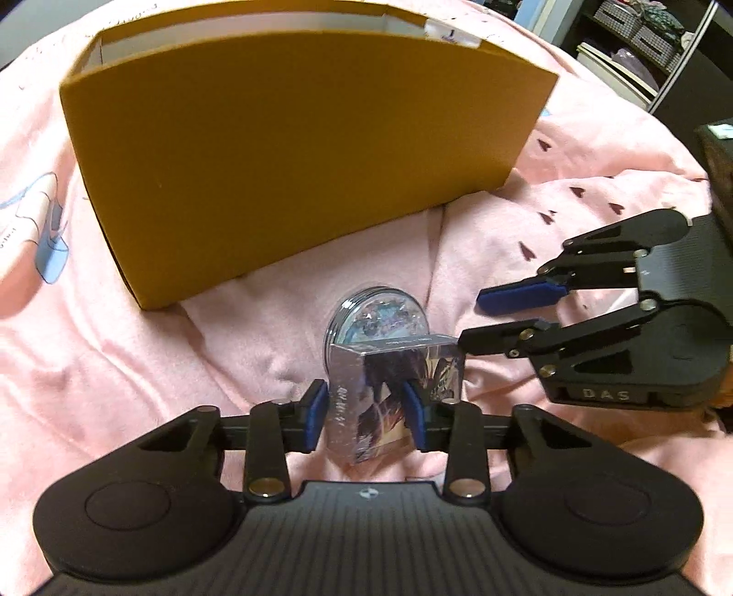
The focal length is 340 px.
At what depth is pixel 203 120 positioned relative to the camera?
0.297 feet

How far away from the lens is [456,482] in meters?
0.06

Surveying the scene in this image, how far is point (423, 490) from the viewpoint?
6.0cm

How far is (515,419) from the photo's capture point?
88 mm

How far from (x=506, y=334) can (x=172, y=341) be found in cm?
16.1

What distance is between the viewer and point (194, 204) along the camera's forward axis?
0.12 m

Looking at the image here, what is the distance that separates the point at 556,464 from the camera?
6.0 centimetres

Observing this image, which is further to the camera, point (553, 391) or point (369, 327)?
point (369, 327)

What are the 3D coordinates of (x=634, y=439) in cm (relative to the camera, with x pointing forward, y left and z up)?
(13.5, -14.5, -7.3)

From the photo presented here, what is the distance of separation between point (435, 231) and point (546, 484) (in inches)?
7.57

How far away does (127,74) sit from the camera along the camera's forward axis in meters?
0.06

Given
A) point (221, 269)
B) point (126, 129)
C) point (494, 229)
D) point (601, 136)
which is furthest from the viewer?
point (601, 136)

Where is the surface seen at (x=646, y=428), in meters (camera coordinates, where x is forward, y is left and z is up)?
(0.131, -0.151, -0.067)

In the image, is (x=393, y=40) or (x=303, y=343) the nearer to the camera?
(x=393, y=40)

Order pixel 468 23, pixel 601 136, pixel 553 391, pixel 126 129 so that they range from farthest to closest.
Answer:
pixel 468 23
pixel 601 136
pixel 553 391
pixel 126 129

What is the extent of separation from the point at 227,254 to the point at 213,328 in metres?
0.04

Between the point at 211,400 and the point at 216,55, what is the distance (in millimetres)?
138

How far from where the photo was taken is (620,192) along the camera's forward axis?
0.733ft

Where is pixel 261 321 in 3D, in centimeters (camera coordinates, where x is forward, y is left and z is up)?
(16.5, 5.3, -0.8)

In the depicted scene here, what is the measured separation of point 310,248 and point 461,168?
11.5cm

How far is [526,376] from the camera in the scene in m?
0.20

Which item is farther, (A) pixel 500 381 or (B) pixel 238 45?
(A) pixel 500 381

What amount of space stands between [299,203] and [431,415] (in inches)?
4.27
